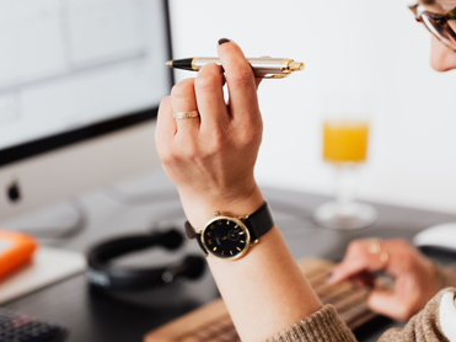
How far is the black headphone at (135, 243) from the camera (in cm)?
86.6
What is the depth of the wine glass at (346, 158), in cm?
127.1
